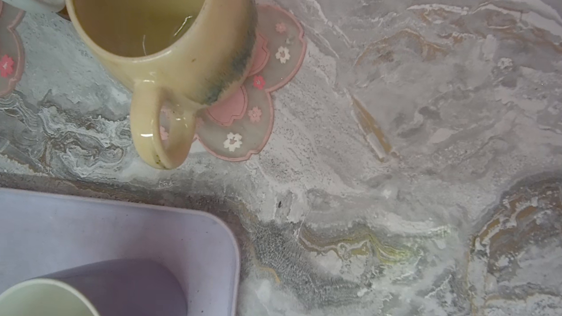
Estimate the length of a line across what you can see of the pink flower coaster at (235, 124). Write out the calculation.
Real span ≈ 12.0 cm
Opposite edges: (217, 156), (293, 16)
Span in the image = √((293 - 217)² + (156 - 16)²) = 159 px
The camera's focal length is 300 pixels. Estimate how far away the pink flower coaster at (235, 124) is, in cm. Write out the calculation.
Depth = focal length · real span / span in the image = 300 · 12.0 / 159 = 22.6 cm
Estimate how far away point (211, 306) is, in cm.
22.8
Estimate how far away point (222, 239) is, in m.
0.230
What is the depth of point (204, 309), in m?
0.229
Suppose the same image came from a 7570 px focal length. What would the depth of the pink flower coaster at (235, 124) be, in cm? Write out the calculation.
Depth = focal length · real span / span in the image = 7570 · 12.0 / 159 = 571.3 cm
